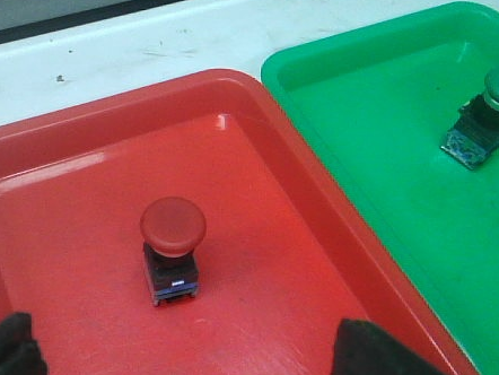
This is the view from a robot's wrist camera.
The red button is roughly 0.037 metres across.
